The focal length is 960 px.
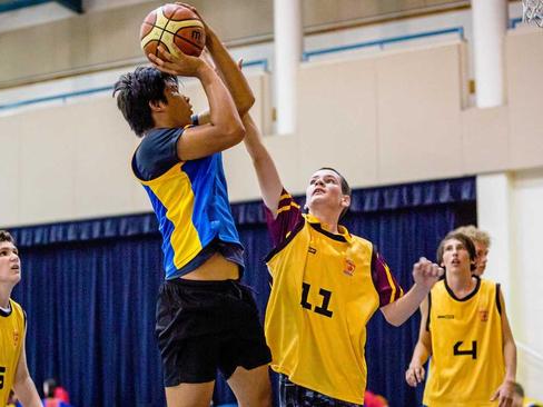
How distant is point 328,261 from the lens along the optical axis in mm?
4941

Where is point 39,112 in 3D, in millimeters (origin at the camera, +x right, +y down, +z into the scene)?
(-3542, -1384, 14590)

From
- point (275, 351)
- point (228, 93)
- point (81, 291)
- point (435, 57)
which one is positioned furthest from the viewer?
point (81, 291)

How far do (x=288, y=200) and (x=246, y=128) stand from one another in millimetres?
569

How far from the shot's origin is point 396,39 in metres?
12.8

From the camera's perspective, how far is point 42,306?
48.1ft

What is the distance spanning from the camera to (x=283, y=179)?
1277 centimetres

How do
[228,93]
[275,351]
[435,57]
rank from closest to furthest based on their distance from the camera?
[228,93]
[275,351]
[435,57]

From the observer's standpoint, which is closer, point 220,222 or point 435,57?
point 220,222

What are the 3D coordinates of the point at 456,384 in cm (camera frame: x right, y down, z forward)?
(131, 127, 673)

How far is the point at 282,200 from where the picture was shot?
197 inches

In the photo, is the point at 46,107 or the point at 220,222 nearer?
the point at 220,222

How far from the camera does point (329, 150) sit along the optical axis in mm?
12483

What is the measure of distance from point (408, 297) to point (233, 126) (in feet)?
4.47

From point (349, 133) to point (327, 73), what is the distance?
89 centimetres

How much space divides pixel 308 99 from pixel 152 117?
857 centimetres

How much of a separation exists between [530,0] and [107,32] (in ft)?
31.3

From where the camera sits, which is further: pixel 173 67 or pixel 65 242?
pixel 65 242

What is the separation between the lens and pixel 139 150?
4.22 meters

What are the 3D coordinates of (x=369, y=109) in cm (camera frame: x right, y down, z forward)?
(127, -121, 1231)

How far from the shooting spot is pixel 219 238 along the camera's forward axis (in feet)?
13.6

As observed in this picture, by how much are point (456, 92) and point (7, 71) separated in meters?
8.89

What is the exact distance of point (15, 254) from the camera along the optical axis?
6119 millimetres
